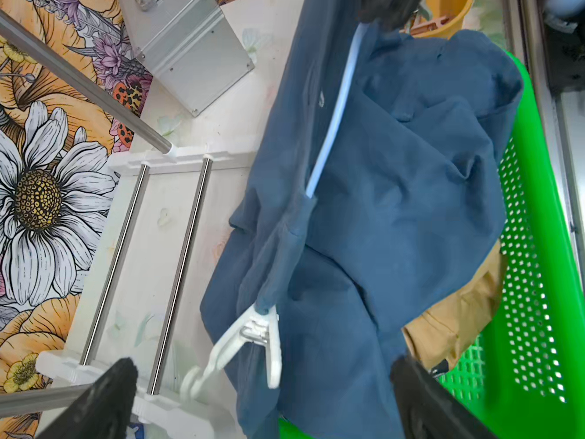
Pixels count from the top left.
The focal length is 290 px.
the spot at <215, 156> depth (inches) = 19.5
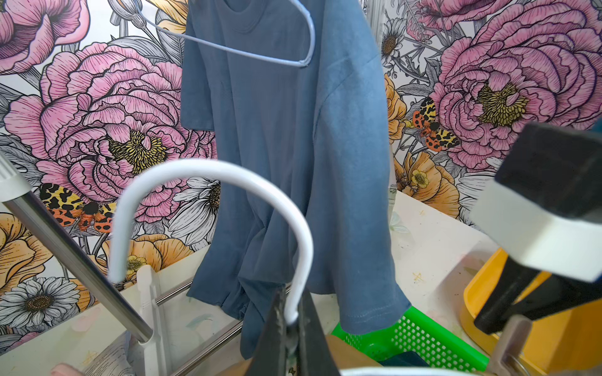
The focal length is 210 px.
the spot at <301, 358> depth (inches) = 2.4
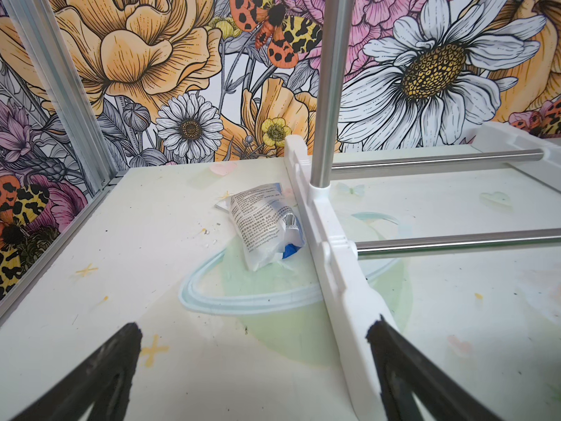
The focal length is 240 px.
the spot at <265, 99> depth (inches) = 17.0
